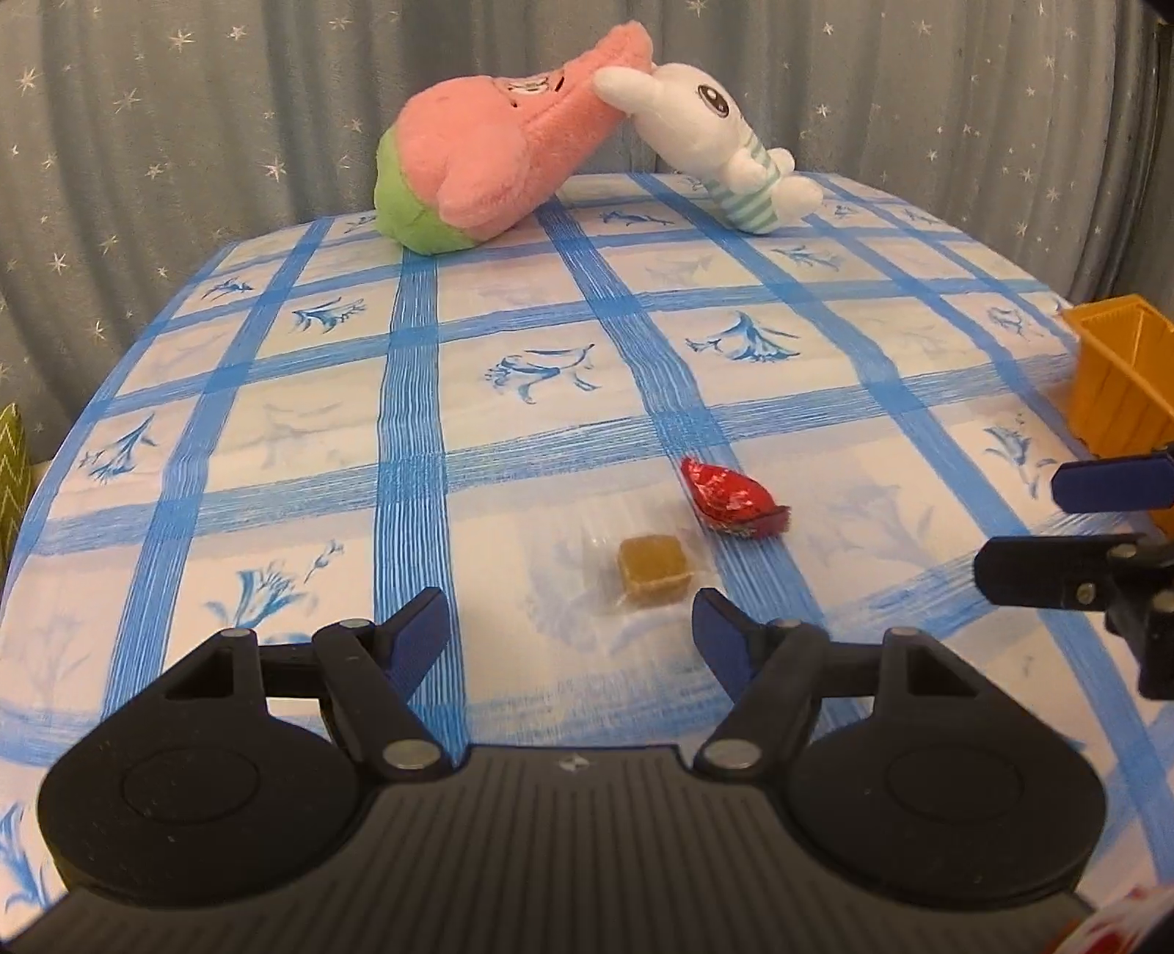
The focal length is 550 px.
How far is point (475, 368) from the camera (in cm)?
26.3
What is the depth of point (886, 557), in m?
0.175
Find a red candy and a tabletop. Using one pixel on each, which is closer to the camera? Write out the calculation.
Red candy: pixel (727, 499), depth ≈ 17.5 cm
Tabletop: pixel (515, 456), depth ≈ 21.8 cm
Compare the depths: 17.5 < 21.8
Closer to the camera: red candy
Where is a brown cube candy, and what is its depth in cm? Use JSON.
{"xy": [652, 579], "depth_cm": 16.5}
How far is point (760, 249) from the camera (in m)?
0.371
